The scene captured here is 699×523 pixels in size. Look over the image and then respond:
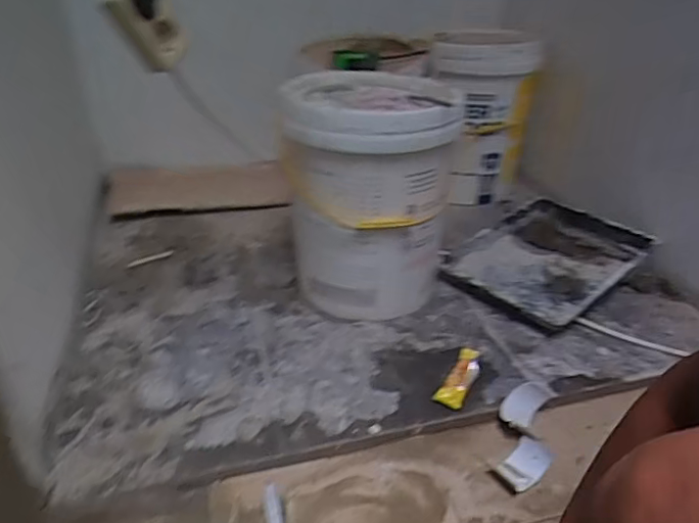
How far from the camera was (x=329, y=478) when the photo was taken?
29.92 inches

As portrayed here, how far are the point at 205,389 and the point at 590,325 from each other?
2.160ft

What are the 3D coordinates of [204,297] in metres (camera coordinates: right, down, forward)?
(-0.269, 0.068, 1.067)

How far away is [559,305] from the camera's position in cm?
101.8

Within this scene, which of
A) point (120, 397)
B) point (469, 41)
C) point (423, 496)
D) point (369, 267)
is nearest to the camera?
point (423, 496)

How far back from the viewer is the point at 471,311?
1.041 meters

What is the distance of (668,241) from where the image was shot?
1110 mm

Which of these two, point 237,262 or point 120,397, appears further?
point 237,262

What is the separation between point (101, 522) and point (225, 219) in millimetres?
738

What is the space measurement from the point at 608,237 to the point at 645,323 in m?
0.213

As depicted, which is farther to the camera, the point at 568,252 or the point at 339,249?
the point at 568,252

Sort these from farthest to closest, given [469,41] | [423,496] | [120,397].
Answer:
[469,41] > [120,397] > [423,496]

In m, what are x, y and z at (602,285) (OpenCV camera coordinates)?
(0.461, 0.044, 1.044)

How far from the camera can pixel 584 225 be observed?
1.196 metres

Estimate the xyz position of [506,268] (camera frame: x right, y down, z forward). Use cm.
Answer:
(31.2, 1.3, 113.8)

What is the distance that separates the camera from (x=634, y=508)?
0.263 metres

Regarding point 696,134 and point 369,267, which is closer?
point 369,267

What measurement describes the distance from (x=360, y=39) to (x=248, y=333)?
71.1cm

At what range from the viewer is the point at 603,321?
102.0cm

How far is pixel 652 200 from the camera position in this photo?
1416 millimetres

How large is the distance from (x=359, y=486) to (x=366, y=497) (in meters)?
0.018

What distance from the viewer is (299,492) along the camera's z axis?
0.742 m

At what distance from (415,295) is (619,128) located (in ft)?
2.101
